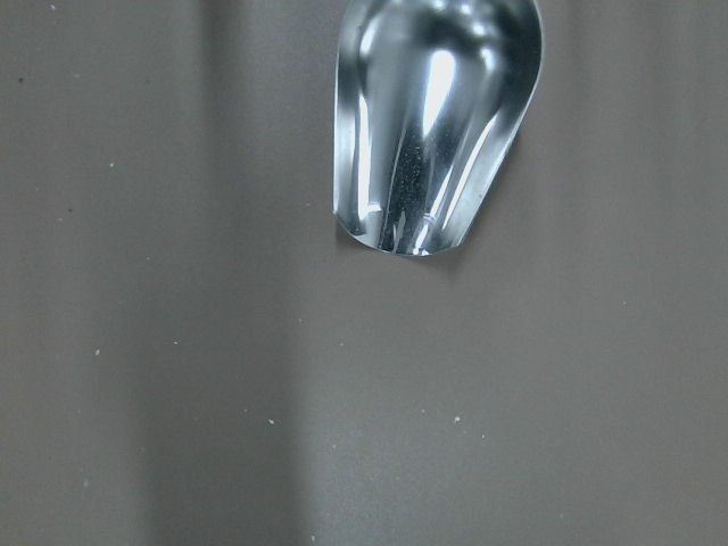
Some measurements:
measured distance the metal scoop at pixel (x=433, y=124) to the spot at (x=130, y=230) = 17 centimeters
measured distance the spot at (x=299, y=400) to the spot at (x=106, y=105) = 19 centimeters
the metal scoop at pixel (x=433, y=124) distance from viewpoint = 26 centimeters
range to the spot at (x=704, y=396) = 29 centimeters
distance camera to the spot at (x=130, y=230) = 29 centimeters
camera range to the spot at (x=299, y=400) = 29 centimeters
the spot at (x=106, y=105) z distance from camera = 28 centimeters
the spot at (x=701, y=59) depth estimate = 28 centimeters
